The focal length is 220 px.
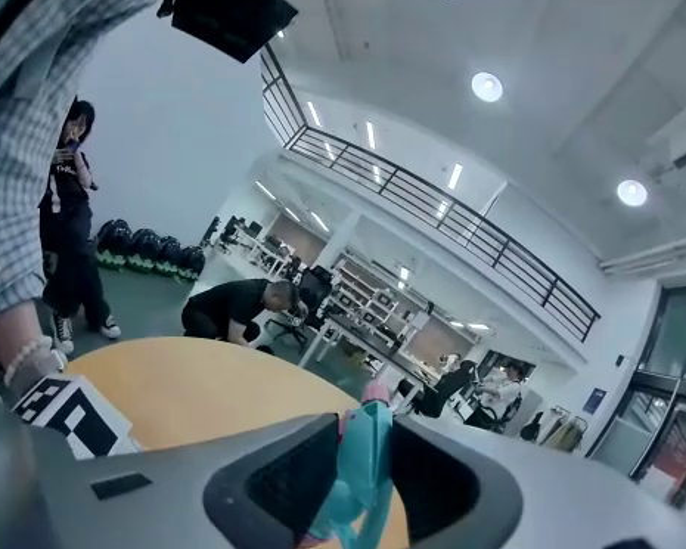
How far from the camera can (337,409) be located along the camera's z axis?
24.97 inches

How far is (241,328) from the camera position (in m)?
1.432

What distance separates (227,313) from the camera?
4.684ft

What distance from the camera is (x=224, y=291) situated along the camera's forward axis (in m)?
1.454

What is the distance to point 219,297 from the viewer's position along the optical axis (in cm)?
143.3

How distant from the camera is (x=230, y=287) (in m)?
1.474

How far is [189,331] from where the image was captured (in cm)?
128.6
